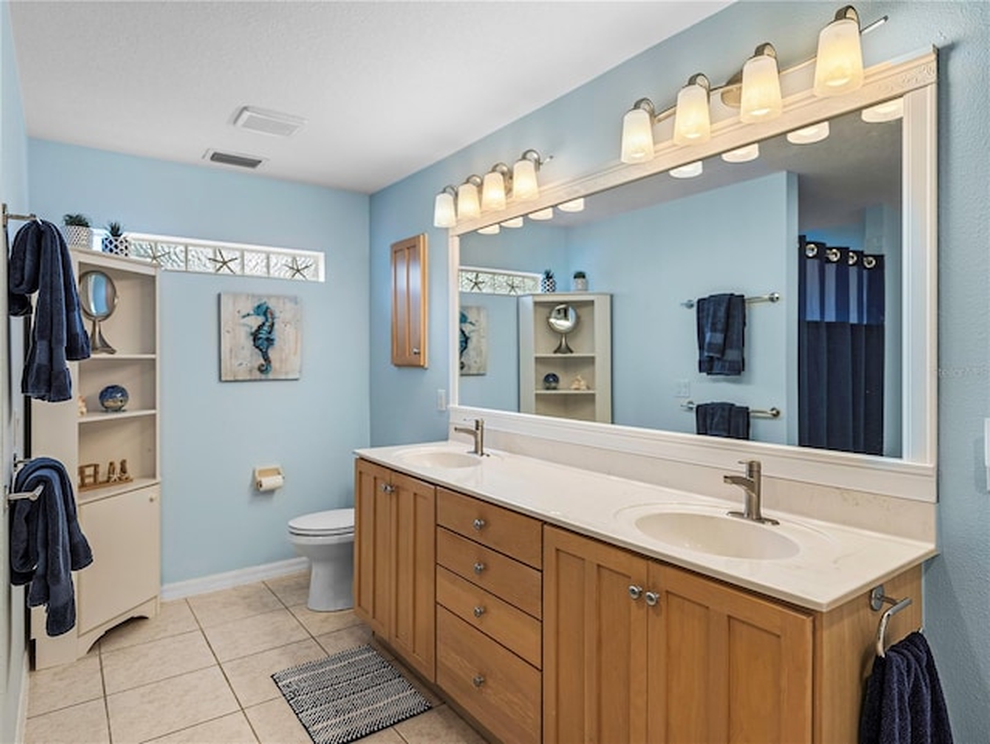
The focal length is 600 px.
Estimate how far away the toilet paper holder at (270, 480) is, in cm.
363.5
